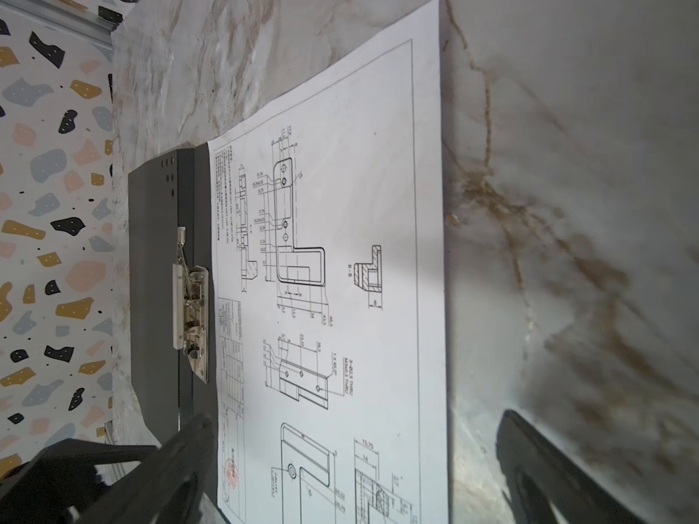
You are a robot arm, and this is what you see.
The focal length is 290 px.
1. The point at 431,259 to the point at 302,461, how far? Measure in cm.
14.5
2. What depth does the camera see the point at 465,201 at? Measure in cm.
11.1
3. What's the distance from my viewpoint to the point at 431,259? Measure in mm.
120
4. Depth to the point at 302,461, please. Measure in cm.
18.1
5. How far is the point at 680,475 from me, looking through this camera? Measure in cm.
7.5
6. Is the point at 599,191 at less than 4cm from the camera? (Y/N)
N
